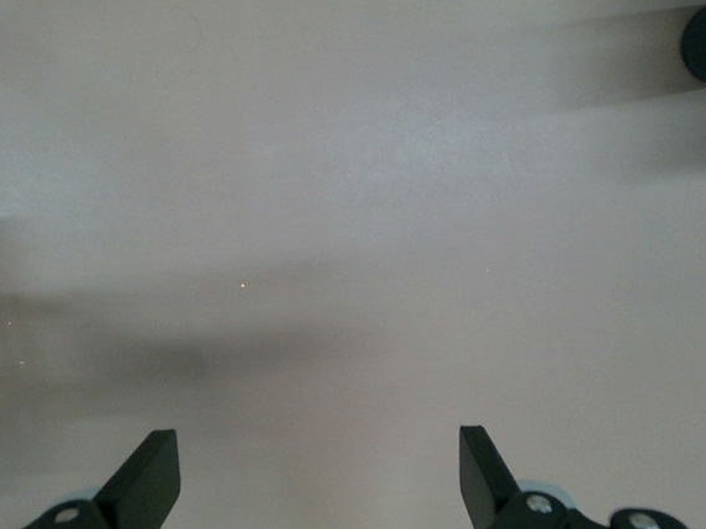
Checking: how far is the surface at 573,477 from my camera right now? (Unit: inches) Answer in a sentence. The range from the camera to the surface at 573,477 is 25.4 inches.
Give me the depth of the surface at 142,248. (Unit: inches) Answer in a sentence. Along the camera's viewing axis, the surface at 142,248 is 23.9 inches out.
What's nearer the camera in this picture, the surface at 385,142 or the surface at 535,518? Answer in a sentence. Comparing the surface at 385,142 and the surface at 535,518, the smaller distance from the camera belongs to the surface at 535,518.
